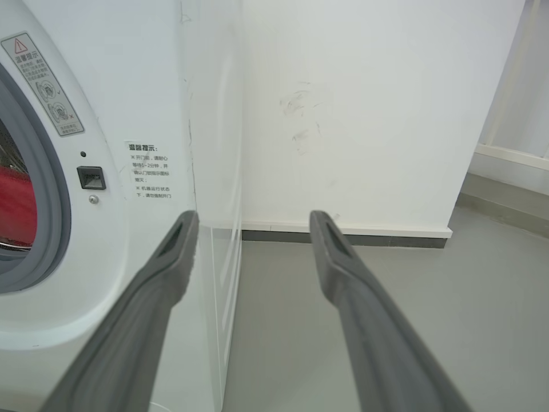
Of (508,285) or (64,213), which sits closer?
(64,213)

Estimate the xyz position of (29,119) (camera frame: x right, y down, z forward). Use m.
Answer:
(-0.212, -0.075, 0.221)

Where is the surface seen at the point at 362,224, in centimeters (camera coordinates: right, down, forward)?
(28.6, 5.9, 95.3)

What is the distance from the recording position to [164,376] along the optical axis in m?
0.367

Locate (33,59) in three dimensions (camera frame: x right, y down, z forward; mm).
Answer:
(-187, -115, 197)

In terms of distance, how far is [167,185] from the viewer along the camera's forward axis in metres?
0.229

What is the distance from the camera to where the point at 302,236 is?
97.6 cm

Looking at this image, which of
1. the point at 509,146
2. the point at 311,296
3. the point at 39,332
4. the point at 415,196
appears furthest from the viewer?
the point at 509,146

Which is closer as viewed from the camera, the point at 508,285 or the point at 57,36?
the point at 57,36

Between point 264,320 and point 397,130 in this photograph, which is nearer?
point 264,320

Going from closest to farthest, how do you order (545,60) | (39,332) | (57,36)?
(57,36), (39,332), (545,60)

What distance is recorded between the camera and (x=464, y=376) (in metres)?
0.609

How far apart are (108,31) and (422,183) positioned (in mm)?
906

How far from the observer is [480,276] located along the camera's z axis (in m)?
0.889

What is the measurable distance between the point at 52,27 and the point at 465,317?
3.117 feet

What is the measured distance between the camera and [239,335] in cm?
66.2

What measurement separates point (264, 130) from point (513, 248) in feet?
3.118

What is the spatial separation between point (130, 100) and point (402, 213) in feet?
2.964

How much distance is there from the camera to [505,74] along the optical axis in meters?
1.172

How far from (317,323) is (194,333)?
45.4cm

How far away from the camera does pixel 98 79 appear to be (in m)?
0.189

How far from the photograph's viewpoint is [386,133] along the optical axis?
818mm

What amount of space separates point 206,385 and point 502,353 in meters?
0.678
